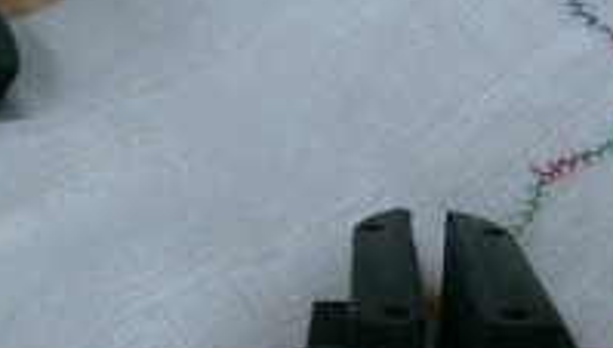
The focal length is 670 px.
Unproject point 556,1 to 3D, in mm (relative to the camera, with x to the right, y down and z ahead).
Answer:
(52, -35, 137)

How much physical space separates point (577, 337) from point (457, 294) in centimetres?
2.1

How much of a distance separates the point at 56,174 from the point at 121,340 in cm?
4.4

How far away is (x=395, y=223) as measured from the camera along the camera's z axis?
94 mm

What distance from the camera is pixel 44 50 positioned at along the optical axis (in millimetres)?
154

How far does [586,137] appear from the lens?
11.8cm

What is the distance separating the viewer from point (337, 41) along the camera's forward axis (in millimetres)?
140

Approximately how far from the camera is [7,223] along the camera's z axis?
0.411 ft

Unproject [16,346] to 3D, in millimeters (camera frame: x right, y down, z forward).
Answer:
(-41, 25, 96)

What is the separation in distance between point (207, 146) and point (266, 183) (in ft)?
0.052

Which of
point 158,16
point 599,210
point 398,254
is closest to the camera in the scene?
point 398,254

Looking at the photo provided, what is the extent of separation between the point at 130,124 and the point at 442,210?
0.066 m

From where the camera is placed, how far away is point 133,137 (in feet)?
0.440

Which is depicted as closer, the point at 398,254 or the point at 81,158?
the point at 398,254

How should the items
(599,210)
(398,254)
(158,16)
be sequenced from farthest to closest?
(158,16), (599,210), (398,254)

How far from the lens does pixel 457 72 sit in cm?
13.0

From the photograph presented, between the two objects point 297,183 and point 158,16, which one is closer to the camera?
point 297,183

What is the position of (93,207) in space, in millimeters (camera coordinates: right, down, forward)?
(-38, 6, 125)

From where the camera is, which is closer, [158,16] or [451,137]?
[451,137]

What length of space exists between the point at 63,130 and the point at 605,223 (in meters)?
0.103

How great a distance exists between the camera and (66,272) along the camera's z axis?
11.6cm

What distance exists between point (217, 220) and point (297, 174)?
17 millimetres

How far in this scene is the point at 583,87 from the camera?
0.124 m
